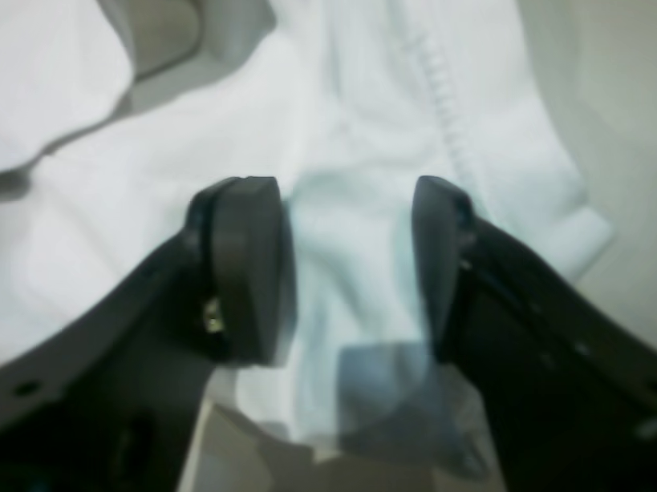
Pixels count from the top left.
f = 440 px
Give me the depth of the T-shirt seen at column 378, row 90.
approx. 121 mm
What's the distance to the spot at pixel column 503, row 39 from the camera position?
approx. 116 mm
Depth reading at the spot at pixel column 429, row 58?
approx. 118 mm
